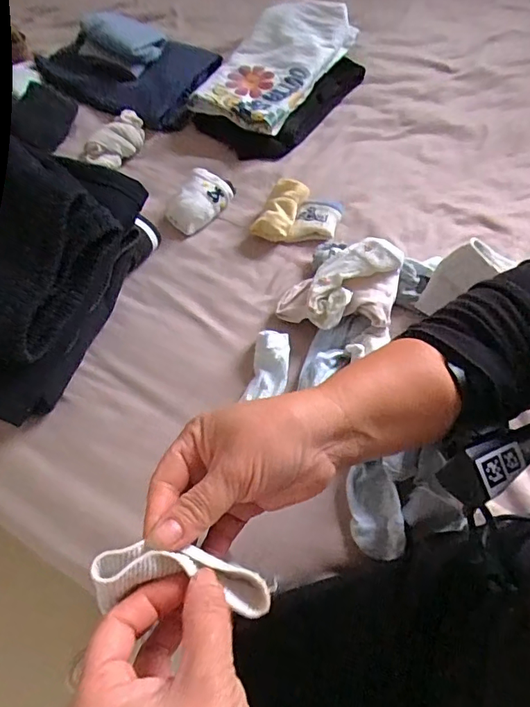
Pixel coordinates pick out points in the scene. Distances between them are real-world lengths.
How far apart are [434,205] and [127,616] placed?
0.59 metres

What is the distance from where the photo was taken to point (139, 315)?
0.57 meters

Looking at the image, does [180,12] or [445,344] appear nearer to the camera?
[445,344]

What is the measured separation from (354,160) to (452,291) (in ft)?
0.79

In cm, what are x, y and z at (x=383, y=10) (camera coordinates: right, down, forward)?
(17.4, -50.5, 71.3)

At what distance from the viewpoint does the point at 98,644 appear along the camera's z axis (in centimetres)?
21.1

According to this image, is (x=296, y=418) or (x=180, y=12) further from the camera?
(x=180, y=12)

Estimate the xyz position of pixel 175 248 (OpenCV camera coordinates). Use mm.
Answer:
(-113, -133, 616)

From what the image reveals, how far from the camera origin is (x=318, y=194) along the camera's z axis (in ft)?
2.05

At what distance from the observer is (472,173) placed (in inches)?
25.65

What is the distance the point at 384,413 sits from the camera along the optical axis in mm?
279

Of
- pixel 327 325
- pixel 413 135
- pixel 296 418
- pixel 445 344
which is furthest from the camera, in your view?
pixel 413 135

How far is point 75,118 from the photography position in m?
0.69

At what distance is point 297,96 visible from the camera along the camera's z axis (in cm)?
64.2

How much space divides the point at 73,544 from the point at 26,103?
577 mm

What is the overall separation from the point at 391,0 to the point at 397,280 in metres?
0.48

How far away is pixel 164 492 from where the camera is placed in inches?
10.15

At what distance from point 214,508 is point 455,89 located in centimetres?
71.1

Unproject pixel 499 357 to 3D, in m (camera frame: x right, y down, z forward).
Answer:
(0.145, 0.003, 0.301)

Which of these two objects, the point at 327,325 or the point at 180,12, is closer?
the point at 327,325

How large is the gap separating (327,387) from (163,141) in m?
0.54

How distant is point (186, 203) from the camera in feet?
1.99

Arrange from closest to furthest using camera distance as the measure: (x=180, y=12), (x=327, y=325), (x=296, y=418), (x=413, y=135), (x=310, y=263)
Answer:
(x=296, y=418) < (x=327, y=325) < (x=310, y=263) < (x=413, y=135) < (x=180, y=12)
